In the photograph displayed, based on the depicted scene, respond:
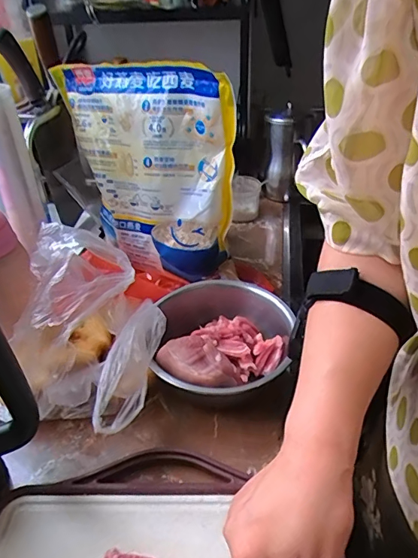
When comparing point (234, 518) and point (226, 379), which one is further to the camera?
point (226, 379)

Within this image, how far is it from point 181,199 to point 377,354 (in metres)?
0.367

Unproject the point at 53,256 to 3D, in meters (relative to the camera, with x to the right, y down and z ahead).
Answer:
(-0.149, -0.021, 0.427)

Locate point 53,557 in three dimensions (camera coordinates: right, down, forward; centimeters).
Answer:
(-12.7, 22.8, 36.5)

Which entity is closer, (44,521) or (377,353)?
(377,353)

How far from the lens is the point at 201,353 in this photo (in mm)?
490

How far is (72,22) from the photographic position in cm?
84.3

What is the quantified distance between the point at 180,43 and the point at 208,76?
616 millimetres

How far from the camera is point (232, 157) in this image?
55.9 centimetres

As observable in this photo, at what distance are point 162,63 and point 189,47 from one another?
60.7 centimetres

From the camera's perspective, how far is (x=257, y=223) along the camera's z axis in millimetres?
856

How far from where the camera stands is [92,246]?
44.6 centimetres

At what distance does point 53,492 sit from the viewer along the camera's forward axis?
0.411m

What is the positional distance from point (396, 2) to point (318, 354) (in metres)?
0.215

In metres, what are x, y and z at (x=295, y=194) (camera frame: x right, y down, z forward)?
(0.179, -0.174, 0.920)

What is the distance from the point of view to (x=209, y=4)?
0.785 meters

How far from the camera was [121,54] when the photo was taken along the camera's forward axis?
2.973 feet

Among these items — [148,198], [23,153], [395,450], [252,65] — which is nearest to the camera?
[395,450]

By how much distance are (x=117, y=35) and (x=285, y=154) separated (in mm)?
403

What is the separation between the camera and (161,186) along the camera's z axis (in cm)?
60.4

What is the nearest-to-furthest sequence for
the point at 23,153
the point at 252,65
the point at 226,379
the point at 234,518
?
the point at 234,518 → the point at 226,379 → the point at 23,153 → the point at 252,65

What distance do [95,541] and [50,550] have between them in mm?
37

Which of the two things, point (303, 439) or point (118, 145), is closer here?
point (303, 439)
